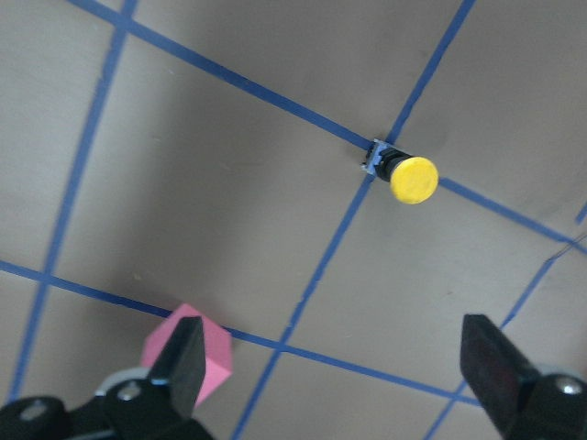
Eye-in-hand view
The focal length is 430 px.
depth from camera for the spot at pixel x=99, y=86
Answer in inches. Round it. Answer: The depth is 13 in.
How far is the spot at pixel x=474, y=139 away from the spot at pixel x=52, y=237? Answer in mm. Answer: ~395 mm
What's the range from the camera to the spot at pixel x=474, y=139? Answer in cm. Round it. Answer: Depth: 41 cm.
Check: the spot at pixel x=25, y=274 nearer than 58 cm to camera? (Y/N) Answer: Y
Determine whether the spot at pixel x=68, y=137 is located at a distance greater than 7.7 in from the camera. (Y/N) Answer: Y
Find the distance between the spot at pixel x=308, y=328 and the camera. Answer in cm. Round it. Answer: 46 cm or so.
